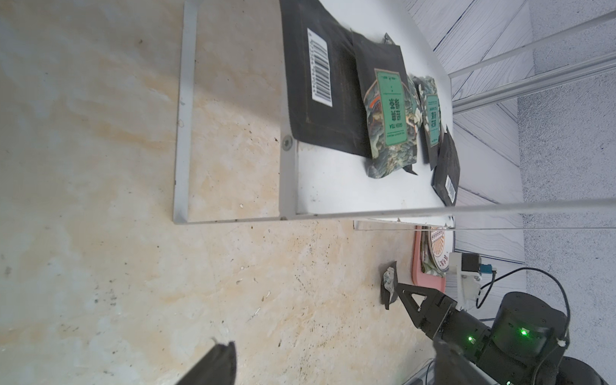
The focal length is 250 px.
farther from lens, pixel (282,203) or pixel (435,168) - pixel (435,168)
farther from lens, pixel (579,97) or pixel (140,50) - pixel (579,97)
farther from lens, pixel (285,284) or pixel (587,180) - pixel (587,180)
